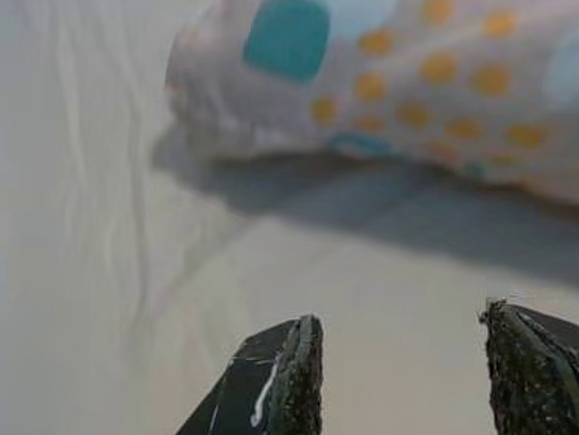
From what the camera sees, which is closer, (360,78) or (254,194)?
(360,78)

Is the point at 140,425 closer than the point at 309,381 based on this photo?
No

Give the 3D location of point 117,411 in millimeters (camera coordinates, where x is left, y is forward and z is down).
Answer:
(90, 322, 102)

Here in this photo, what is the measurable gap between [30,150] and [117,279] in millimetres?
142

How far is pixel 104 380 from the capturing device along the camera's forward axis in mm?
335

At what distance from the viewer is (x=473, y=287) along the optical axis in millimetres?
304

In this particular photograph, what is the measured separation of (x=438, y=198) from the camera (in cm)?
33.7

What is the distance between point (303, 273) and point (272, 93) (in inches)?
3.87

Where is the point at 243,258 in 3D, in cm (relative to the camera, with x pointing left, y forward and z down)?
(2.6, 35.6, 2.4)

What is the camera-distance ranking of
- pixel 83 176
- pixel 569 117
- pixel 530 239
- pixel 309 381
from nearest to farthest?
pixel 309 381, pixel 569 117, pixel 530 239, pixel 83 176

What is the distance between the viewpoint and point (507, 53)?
0.234 m

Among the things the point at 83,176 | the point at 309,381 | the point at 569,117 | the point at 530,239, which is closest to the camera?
the point at 309,381

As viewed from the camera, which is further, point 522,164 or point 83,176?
point 83,176

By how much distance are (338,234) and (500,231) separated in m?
0.089

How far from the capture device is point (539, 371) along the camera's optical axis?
7.7 cm

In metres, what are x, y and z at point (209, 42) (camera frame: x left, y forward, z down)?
(0.040, 0.327, -0.089)

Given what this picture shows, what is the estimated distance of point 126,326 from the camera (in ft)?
1.153

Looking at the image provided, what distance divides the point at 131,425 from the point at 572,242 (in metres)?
0.245

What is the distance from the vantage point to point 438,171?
1.132 feet

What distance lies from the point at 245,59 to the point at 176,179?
121 mm

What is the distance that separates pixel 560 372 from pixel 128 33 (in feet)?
1.622

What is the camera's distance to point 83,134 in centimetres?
45.2

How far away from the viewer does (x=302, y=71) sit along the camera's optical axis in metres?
0.291
